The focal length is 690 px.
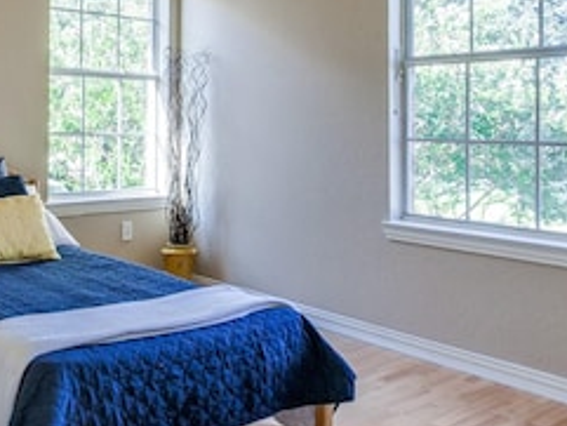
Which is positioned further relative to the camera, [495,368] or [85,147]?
[85,147]

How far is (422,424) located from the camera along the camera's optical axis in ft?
9.34

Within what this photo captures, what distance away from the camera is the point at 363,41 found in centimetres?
355

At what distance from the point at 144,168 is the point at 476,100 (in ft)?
6.79

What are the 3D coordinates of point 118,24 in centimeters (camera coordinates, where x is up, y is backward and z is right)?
(119, -416, -104)

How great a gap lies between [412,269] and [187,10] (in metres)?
2.15

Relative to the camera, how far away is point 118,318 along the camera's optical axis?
6.99 ft

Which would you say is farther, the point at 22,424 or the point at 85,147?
the point at 85,147

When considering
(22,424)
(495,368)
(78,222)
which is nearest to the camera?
(22,424)

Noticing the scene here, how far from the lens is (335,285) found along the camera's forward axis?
12.6ft

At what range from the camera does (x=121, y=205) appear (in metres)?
4.22

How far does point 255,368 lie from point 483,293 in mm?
1431

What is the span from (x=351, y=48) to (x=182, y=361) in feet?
6.83

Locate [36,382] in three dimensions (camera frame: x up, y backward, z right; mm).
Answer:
(-438, -1771, -641)

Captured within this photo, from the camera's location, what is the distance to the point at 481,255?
131 inches

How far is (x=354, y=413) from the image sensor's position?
9.51 ft

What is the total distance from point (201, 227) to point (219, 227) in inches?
6.9

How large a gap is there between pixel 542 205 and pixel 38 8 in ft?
8.86

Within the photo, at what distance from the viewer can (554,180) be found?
10.5 ft

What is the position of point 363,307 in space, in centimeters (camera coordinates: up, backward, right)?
(-44, -376, 36)

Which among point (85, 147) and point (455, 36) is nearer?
point (455, 36)

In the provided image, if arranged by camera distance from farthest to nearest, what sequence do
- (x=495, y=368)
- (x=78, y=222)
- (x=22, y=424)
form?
(x=78, y=222) → (x=495, y=368) → (x=22, y=424)

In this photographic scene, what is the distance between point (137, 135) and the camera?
4.36 m
